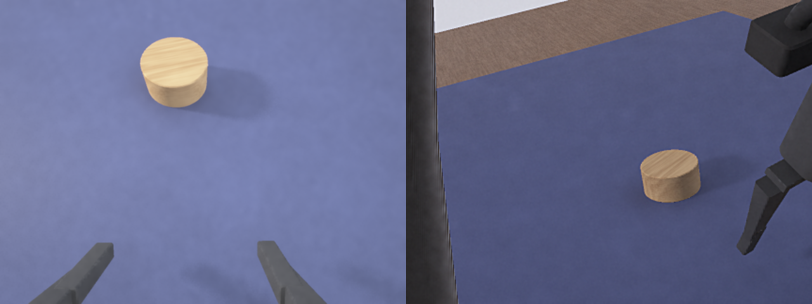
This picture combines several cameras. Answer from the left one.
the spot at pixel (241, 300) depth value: 12.0cm
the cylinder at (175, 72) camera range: 15.2cm
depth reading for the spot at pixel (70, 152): 15.3cm
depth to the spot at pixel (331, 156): 15.7cm
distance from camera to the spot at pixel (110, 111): 16.8cm
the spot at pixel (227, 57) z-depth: 19.4cm
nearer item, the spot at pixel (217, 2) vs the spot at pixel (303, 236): The spot at pixel (303, 236)
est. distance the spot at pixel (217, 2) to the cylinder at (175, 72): 13.4cm
